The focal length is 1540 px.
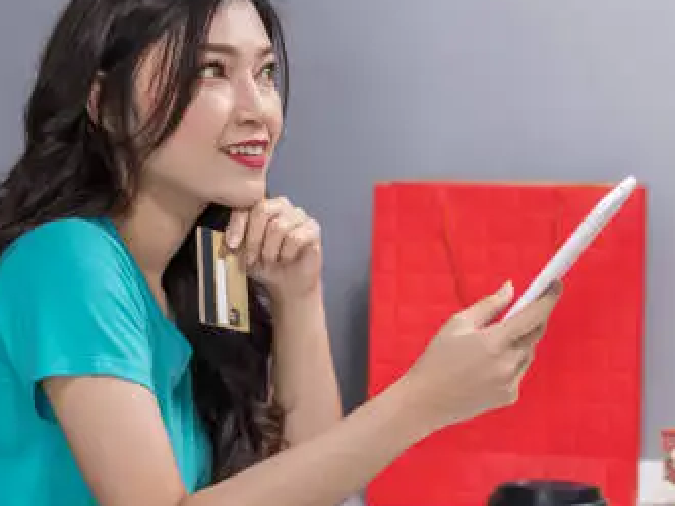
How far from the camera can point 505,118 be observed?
5.71 feet

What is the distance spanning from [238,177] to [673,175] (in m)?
0.55

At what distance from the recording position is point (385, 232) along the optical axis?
1.61 metres

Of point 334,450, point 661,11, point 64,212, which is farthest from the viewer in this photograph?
point 661,11

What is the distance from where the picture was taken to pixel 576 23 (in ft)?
5.64

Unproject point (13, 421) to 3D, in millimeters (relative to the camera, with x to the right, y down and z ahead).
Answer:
(-282, 147, 1347)

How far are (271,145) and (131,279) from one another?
7.7 inches

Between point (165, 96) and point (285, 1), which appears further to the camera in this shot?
point (285, 1)

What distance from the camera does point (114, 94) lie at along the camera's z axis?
4.58ft

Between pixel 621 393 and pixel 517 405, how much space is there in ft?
0.35

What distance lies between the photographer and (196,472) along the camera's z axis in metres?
1.50

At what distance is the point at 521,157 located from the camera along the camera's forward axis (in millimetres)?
1736

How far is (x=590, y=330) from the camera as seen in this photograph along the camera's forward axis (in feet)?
5.06

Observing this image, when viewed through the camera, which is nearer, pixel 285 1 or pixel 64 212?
pixel 64 212

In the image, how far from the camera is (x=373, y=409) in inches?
46.7

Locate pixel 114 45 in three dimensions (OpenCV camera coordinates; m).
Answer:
(-0.20, -0.19, 1.40)

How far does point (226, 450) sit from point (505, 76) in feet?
1.75

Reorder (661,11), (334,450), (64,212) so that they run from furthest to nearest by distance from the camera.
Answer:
(661,11) → (64,212) → (334,450)

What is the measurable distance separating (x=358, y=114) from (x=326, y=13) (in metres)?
0.12

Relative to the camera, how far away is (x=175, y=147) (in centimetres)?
139

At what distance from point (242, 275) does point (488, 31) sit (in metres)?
0.48

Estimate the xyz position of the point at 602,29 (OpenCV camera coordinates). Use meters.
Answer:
(0.30, -0.25, 1.71)

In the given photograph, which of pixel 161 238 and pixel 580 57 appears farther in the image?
pixel 580 57
